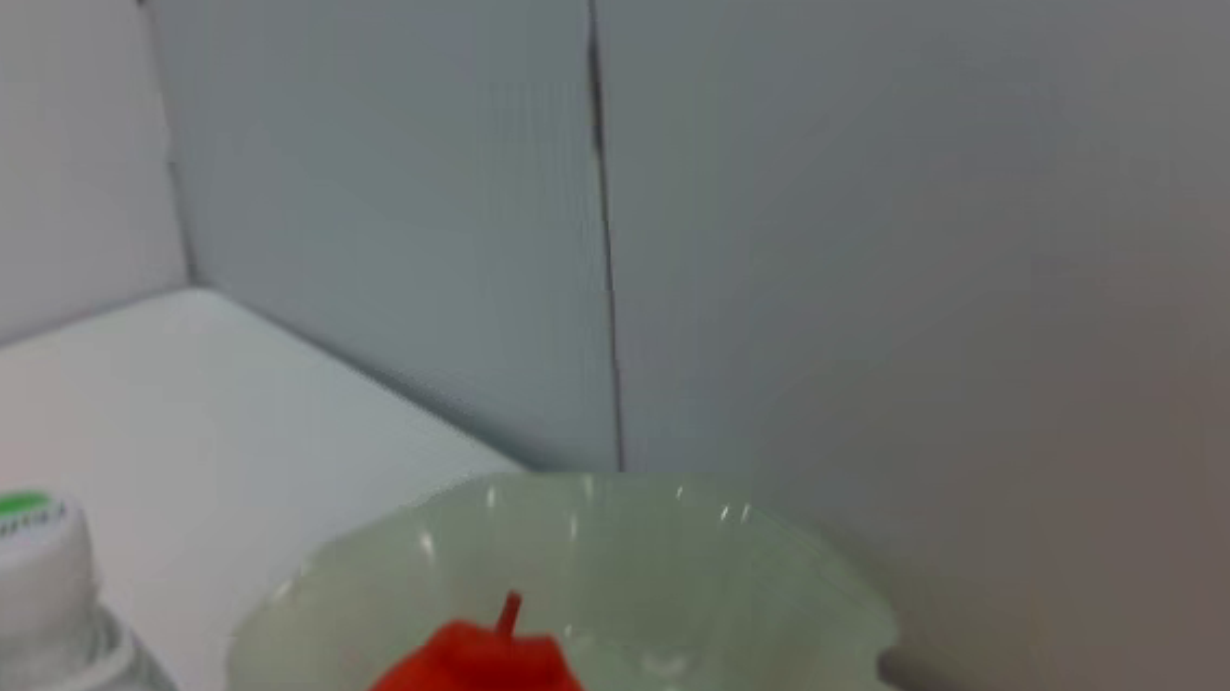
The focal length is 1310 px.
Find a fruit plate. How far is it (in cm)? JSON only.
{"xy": [791, 577], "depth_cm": 46.3}
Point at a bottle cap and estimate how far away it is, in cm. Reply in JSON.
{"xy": [20, 544], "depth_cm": 27.4}
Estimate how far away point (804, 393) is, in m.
0.48
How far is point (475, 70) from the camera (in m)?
0.58
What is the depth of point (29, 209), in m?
0.79
